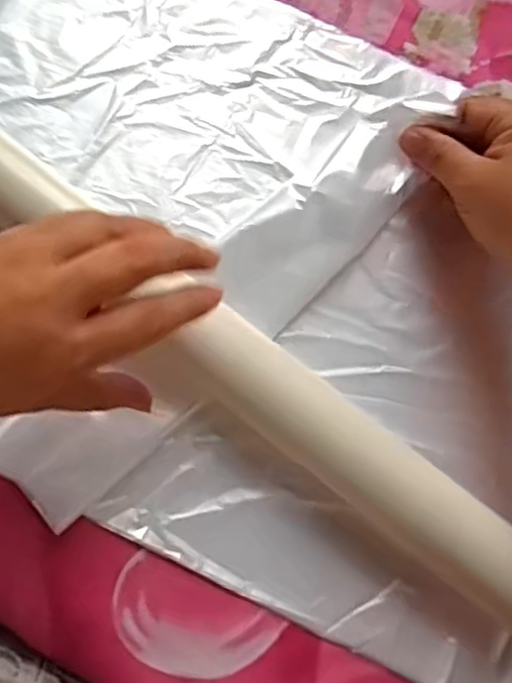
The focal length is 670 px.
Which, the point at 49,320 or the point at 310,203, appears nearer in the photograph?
the point at 49,320

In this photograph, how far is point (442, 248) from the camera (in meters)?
0.39

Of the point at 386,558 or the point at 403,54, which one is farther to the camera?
the point at 403,54

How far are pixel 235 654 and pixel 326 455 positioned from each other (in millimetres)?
105

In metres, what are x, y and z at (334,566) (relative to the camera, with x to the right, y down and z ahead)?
(0.036, 0.110, 0.355)

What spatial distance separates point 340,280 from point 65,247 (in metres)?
0.17

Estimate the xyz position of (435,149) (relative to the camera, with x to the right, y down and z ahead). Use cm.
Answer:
(9.1, -10.0, 35.6)

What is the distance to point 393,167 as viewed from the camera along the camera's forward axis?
0.37 m

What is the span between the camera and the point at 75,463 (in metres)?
0.33

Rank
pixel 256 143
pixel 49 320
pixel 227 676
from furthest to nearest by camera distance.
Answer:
pixel 256 143
pixel 227 676
pixel 49 320

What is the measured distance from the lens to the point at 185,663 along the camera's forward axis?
1.101 feet

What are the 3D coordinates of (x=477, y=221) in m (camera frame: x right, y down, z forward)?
(0.106, -0.060, 0.345)

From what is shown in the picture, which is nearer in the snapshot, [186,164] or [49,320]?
[49,320]

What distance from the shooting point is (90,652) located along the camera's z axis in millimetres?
327

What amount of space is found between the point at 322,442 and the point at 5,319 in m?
0.17

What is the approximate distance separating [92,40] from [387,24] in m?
0.18

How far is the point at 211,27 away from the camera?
0.38 m

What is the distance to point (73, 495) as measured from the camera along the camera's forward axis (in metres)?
0.33

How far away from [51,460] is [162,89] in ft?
0.69

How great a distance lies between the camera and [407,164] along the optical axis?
376mm

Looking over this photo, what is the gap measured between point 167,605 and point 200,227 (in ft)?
0.63

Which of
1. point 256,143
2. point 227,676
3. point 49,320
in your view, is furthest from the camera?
point 256,143

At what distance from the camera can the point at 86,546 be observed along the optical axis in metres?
0.33
